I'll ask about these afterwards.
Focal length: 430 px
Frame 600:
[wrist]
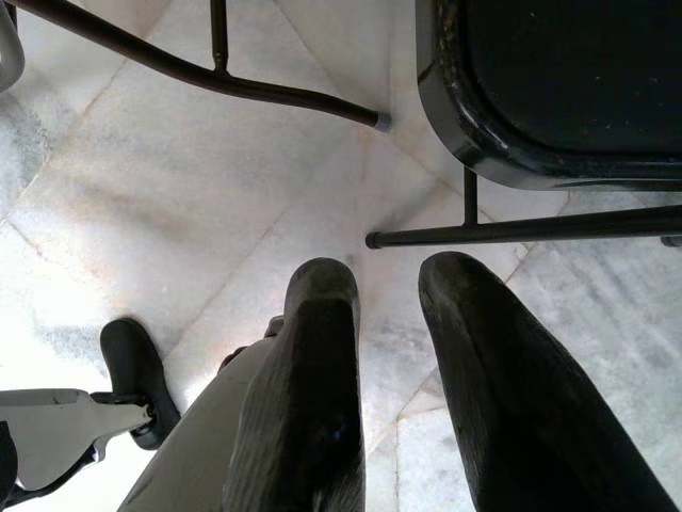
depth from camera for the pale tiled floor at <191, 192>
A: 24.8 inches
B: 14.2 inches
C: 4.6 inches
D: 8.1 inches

A

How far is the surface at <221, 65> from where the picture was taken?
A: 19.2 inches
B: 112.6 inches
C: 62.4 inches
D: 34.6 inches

A

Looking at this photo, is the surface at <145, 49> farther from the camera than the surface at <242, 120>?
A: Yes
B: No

B

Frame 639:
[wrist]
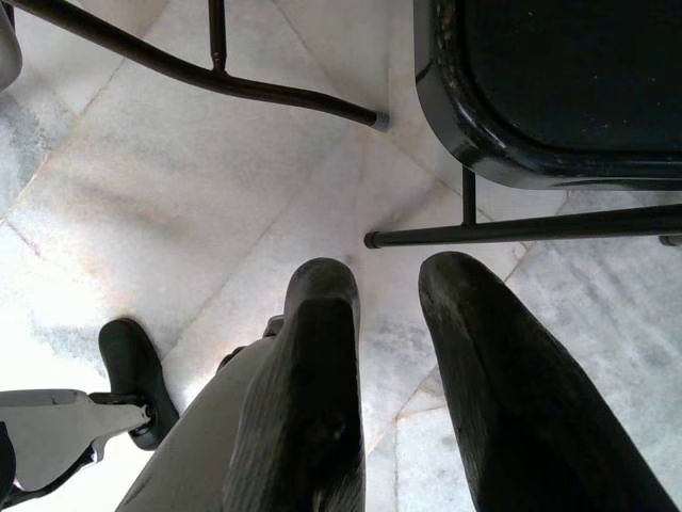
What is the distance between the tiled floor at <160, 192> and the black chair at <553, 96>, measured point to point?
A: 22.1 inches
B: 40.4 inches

A

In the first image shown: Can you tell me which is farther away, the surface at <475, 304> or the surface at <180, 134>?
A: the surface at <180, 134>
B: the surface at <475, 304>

A

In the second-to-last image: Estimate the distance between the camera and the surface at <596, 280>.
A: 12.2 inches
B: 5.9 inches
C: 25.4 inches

C

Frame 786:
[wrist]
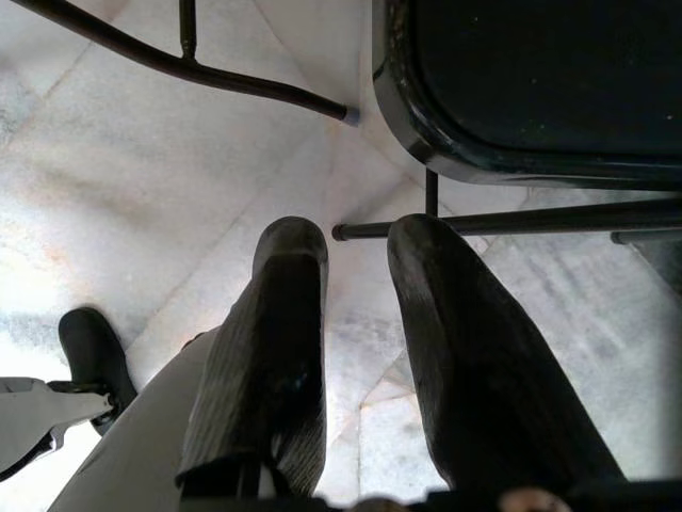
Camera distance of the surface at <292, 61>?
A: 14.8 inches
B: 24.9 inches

B

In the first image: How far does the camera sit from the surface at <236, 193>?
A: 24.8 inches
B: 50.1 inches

A

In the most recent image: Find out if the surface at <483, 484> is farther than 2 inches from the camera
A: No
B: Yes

B

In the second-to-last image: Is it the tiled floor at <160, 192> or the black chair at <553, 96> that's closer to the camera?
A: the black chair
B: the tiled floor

A

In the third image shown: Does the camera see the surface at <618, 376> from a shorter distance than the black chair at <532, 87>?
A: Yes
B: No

B

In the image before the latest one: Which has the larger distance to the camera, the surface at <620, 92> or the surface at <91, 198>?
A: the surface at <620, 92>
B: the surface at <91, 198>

B

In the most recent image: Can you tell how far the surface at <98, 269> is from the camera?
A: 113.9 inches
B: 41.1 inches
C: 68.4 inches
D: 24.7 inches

D

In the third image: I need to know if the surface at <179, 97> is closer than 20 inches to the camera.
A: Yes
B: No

B

